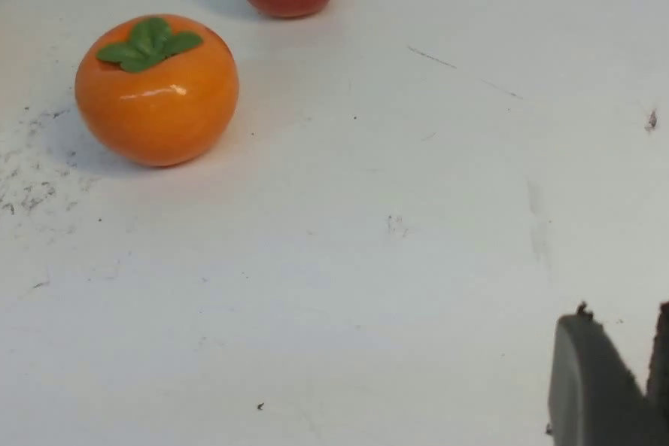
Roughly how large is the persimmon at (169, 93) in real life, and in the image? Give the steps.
Real size ≈ 8.0 cm
Opposite edges: (87, 52), (228, 123)
Size in pixels = √((228 − 87)² + (123 − 52)²) = 158 px
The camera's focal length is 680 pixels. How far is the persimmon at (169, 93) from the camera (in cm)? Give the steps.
Distance from the camera = focal length × real size ÷ size in pixels = 680 × 8.0 ÷ 158 = 34.4 cm
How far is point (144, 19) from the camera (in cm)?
36.9
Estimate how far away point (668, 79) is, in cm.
38.9
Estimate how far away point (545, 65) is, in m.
0.41
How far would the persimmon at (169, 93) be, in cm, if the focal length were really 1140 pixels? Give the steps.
Distance from the camera = focal length × real size ÷ size in pixels = 1140 × 8.0 ÷ 158 = 57.7 cm
